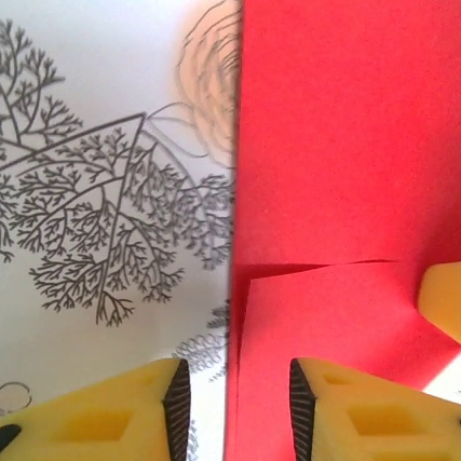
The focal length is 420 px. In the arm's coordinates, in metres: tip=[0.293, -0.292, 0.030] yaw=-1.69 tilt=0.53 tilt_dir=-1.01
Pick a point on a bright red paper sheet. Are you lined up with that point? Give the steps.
Bright red paper sheet: at (391, 135)
Where the gripper would land: (214, 349)
Offset right in the picture ≈ 0.053 m
Offset up in the picture ≈ 0.055 m
Picture right, in the arm's axes = (cos(yaw), sin(yaw)) = (cos(-1.69), sin(-1.69)) = (-0.119, -0.993)
Picture up, in the arm's axes = (-sin(yaw), cos(yaw)) = (0.993, -0.119)
Move = offset right * picture right + offset up * picture up = 0.053 * (-0.119, -0.993) + 0.055 * (0.993, -0.119) = (0.048, -0.059) m
Goal = tip + move = (0.293, -0.292) + (0.048, -0.059) = (0.341, -0.351) m
Distance to move = sqrt(0.048^2 + (-0.059)^2) = 0.076 m
Lined up (within 0.02 m)? 0.076 >= 0.02, so no
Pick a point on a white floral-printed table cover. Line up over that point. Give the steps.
White floral-printed table cover: at (59, 96)
Where the gripper would land: (214, 349)
Offset right in the picture ≈ -0.033 m
Offset up in the picture ≈ 0.062 m
Picture right, in the arm's axes = (cos(yaw), sin(yaw)) = (cos(-1.69), sin(-1.69)) = (-0.119, -0.993)
Picture up, in the arm's axes = (-sin(yaw), cos(yaw)) = (0.993, -0.119)
Move = offset right * picture right + offset up * picture up = -0.033 * (-0.119, -0.993) + 0.062 * (0.993, -0.119) = (0.065, 0.025) m
Goal = tip + move = (0.293, -0.292) + (0.065, 0.025) = (0.358, -0.267) m
Distance to move = sqrt(0.065^2 + 0.025^2) = 0.070 m
Already lined up (within 0.02 m)? 0.070 >= 0.02, so no
